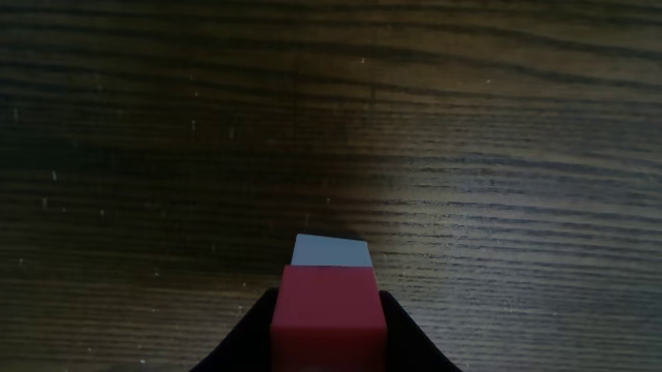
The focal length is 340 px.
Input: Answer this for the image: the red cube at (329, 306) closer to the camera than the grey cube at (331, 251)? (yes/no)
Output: yes
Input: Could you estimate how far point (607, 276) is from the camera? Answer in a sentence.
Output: I'd say 127 millimeters.
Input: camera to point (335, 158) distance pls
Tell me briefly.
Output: 116 millimeters or so.
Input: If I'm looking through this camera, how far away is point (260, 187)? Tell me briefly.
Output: 118 millimeters from the camera.
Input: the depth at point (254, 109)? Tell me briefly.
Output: Depth: 112 millimeters.
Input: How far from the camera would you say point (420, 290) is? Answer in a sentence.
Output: It's 128 millimeters away.
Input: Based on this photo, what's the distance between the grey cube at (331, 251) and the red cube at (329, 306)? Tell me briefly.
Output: About 36 millimeters, straight-line.
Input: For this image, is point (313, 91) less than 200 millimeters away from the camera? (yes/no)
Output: yes
